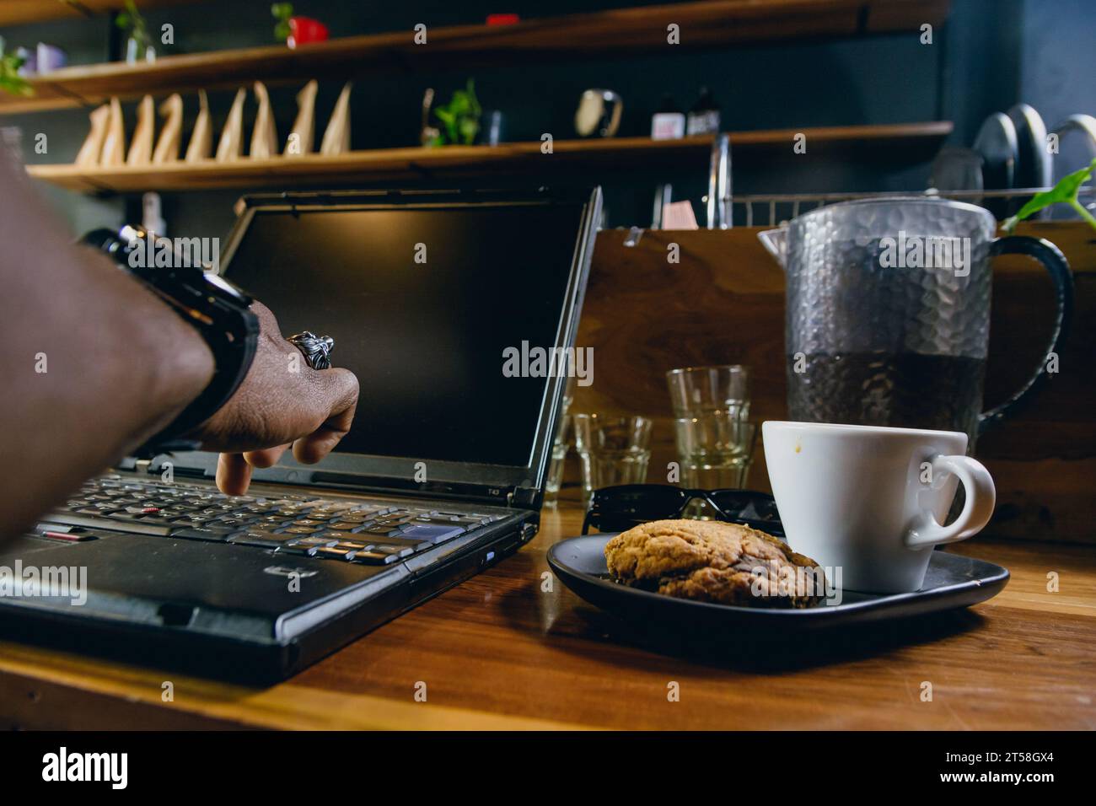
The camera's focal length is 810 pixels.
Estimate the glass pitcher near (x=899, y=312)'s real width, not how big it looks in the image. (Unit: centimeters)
18.0 centimeters
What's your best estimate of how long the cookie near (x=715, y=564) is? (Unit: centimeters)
9.2 centimeters
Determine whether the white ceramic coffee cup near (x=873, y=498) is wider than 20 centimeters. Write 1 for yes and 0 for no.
0
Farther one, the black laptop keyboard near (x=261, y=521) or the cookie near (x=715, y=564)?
the black laptop keyboard
